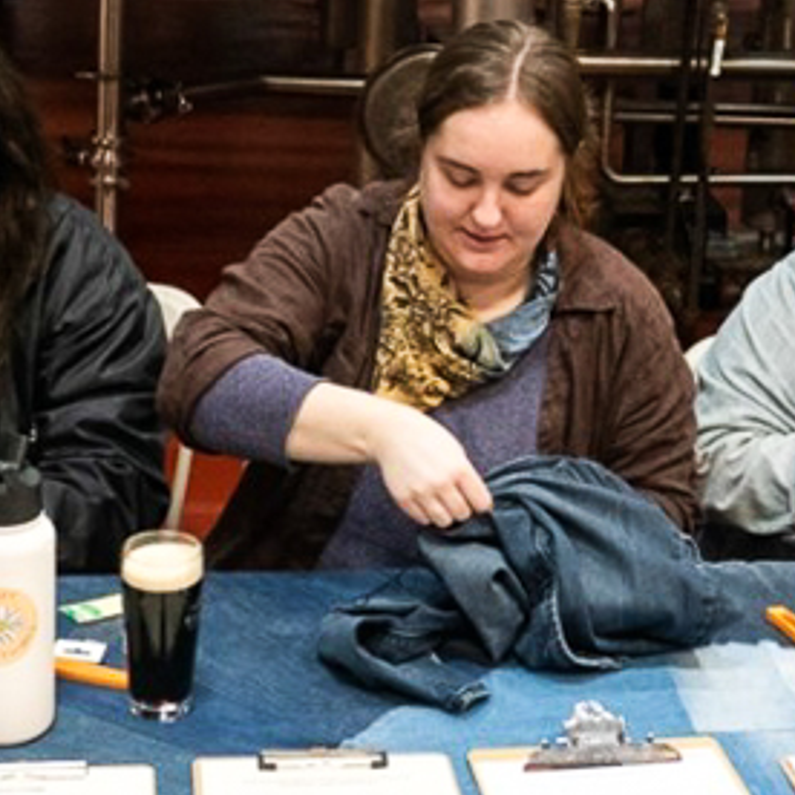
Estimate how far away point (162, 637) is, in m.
1.698
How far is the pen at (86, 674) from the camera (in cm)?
179.4
